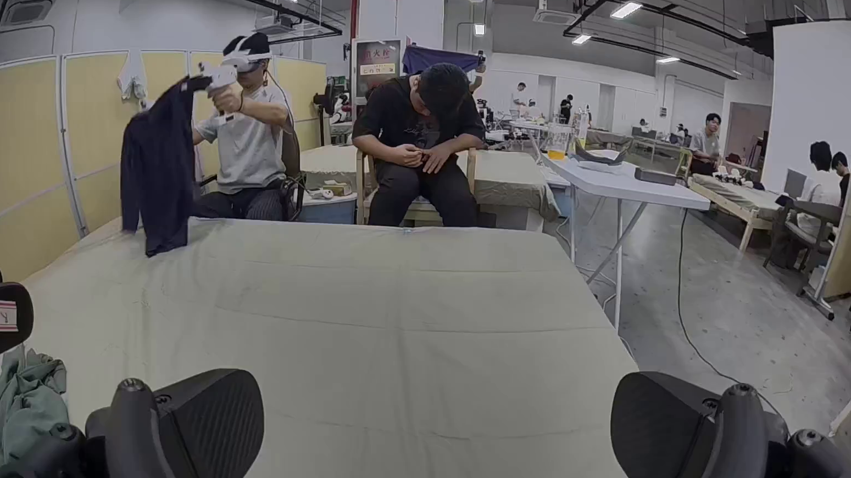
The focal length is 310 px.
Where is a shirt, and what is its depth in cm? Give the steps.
Position in the image: (388, 115)
Opposite edges: (366, 103), (484, 133)
Size in the image = √((484 − 366)² + (133 − 103)²) = 122 px
Physical size ≈ 57.0 cm
Depth = focal length × physical size / size in the image = 310 × 57.0 / 122 = 144.8 cm
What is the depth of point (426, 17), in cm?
338.1
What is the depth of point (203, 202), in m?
1.127
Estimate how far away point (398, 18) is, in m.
3.367
